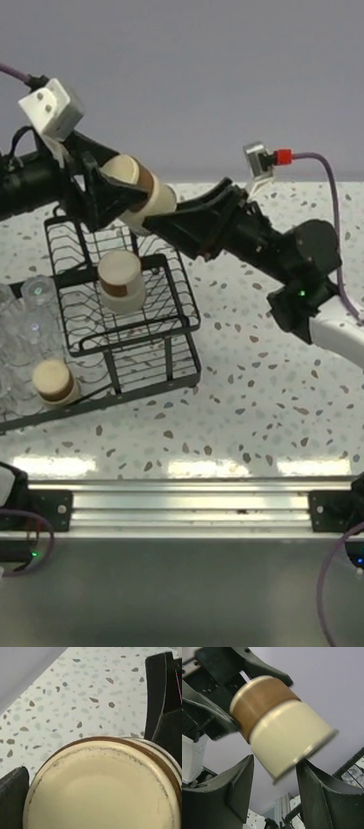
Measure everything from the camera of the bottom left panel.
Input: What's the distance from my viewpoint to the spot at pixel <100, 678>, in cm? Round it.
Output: 84
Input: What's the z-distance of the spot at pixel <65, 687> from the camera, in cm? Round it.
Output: 83
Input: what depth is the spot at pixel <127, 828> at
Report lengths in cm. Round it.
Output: 13
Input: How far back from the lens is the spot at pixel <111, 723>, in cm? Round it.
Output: 75
